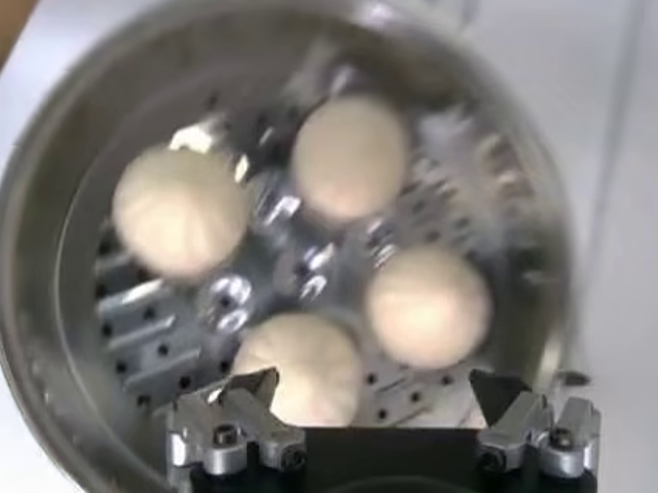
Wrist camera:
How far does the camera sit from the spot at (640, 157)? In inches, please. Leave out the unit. 21.6
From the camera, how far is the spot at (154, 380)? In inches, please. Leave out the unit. 12.0
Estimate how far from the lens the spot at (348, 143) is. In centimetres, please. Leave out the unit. 32.3
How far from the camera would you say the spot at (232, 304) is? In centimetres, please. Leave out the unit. 32.3
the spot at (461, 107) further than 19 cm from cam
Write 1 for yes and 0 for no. 1
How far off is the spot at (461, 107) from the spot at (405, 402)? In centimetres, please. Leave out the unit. 19.6
